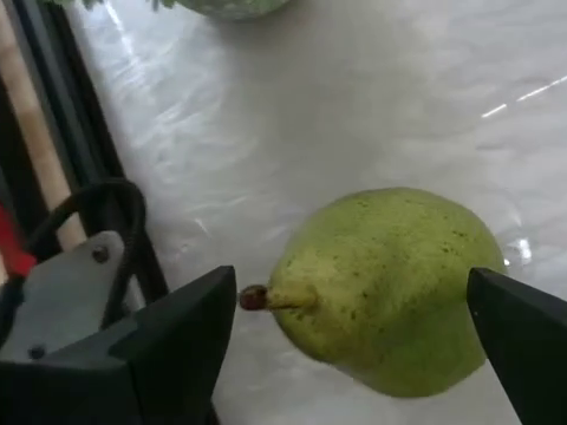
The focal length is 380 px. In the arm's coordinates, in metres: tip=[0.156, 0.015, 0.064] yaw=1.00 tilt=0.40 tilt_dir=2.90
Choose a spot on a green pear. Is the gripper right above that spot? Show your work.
Green pear: at (392, 289)
Spot straight below the gripper: (354, 282)
Error right in the image ≈ 0.011 m
Error up in the image ≈ -0.002 m
Image right, in the arm's axes = (cos(yaw), sin(yaw)) = (cos(1.00), sin(1.00)) = (0.540, 0.841)
Image up, in the arm's axes = (-sin(yaw), cos(yaw)) = (-0.841, 0.540)
Move = error right × image right + error up × image up = 0.011 × (0.540, 0.841) + (-0.002) × (-0.841, 0.540) = (0.008, 0.008) m
Target = tip + move = (0.156, 0.015) + (0.008, 0.008) = (0.164, 0.023) m
Distance to move = √(0.008² + 0.008²) = 0.011 m
Lined up (within 0.02 m)? 0.011 < 0.02, so yes
